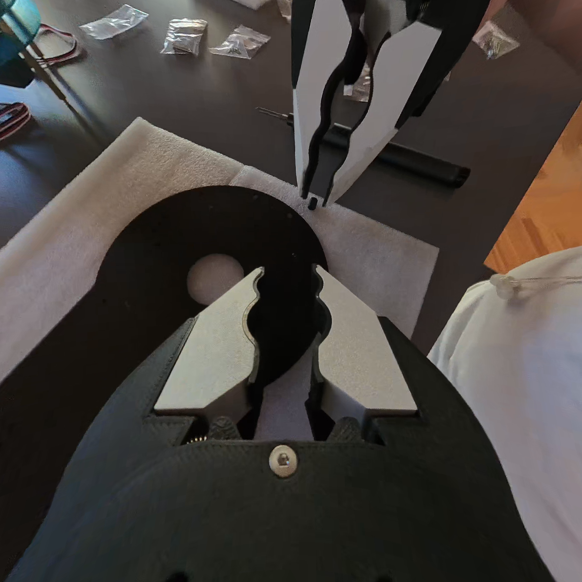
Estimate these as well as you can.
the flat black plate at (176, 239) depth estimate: 180 millimetres
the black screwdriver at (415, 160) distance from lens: 205 millimetres
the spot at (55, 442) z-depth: 136 millimetres
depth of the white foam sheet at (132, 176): 201 millimetres
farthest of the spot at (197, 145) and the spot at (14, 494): the spot at (197, 145)
